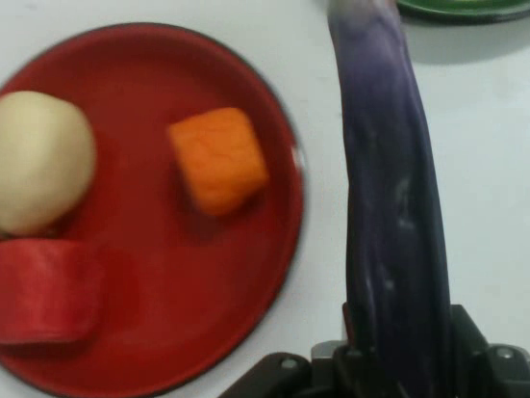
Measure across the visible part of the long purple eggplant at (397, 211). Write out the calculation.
Actual span: about 2.7 cm
Edges: (348, 215), (439, 209)
Apparent span = sqrt((439 - 348)^2 + (215 - 209)^2) = 91 px
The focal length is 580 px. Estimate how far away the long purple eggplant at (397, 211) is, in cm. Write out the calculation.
Distance from the camera = focal length * actual span / apparent span = 580 * 2.7 / 91 = 17.2 cm
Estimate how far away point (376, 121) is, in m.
0.169
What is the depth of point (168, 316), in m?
0.389
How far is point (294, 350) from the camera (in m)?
0.377
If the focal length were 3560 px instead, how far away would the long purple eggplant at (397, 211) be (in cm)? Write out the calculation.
Distance from the camera = focal length * actual span / apparent span = 3560 * 2.7 / 91 = 105.6 cm
